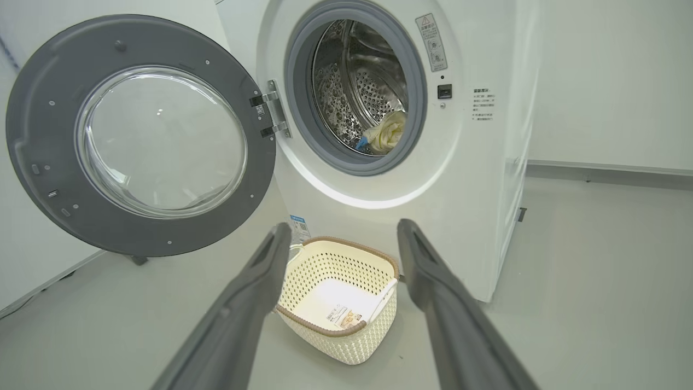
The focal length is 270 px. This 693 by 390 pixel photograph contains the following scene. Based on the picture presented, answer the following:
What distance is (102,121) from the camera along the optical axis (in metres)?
0.437

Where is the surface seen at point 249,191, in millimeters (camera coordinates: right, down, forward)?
(-233, -10, 649)

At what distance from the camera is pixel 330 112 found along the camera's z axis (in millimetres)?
703

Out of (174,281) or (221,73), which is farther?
(174,281)

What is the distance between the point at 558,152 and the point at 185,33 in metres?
1.130

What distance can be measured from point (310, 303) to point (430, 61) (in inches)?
24.13

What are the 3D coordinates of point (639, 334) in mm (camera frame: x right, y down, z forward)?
(563, 269, 493)

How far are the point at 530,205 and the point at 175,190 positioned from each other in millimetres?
1018

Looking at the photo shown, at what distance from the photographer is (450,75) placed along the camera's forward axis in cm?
41.1

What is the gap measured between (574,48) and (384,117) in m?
0.618

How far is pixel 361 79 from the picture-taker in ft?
2.626

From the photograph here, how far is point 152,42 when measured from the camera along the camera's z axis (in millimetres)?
450

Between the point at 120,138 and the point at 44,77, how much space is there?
12.8 centimetres

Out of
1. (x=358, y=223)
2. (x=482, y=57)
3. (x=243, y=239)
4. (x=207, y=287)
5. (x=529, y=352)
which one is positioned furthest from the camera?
(x=243, y=239)

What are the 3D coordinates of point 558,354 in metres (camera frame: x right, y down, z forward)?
(0.397, 0.300, 0.496)

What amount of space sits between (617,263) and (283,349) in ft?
2.718

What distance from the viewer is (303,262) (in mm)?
717

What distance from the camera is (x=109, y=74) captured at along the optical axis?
427 mm

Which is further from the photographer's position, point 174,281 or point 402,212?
point 174,281

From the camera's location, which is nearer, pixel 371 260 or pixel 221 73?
pixel 221 73

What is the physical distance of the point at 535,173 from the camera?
1061 mm

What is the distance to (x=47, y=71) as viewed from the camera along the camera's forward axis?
38.2 cm

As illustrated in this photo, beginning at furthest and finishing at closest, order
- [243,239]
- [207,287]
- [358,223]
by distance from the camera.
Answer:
[243,239] > [207,287] > [358,223]
